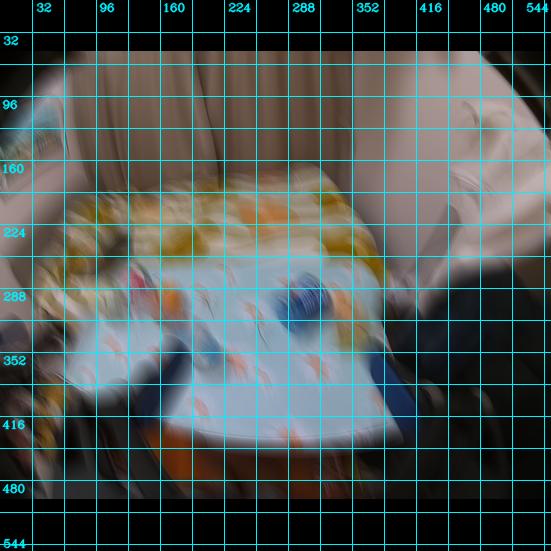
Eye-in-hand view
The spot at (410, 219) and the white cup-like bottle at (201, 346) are 86.5 cm apart.
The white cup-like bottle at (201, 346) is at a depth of 29.0 cm.
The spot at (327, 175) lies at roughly 142.9 cm from the camera.
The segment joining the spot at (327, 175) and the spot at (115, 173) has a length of 176.3 cm.
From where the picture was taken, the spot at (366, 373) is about 30.7 cm away.
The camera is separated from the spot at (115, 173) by 119.7 cm.
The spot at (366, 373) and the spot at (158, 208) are 138.0 cm apart.
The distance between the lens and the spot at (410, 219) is 71.4 cm.
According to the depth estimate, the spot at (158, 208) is 113.9 cm from the camera.
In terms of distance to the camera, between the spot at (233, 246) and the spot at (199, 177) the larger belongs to the spot at (199, 177).
